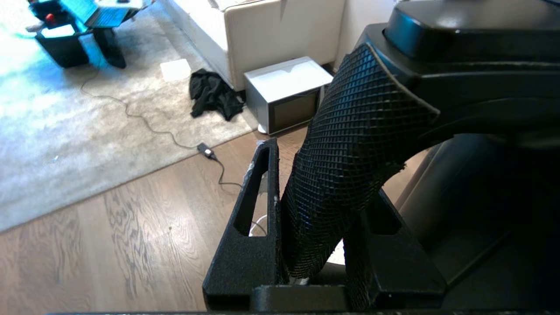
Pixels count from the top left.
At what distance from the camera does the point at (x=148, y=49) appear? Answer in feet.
8.0 feet
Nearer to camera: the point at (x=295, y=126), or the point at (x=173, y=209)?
The point at (x=173, y=209)
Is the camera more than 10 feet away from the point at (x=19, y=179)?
No
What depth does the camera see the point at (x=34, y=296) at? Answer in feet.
3.9 feet
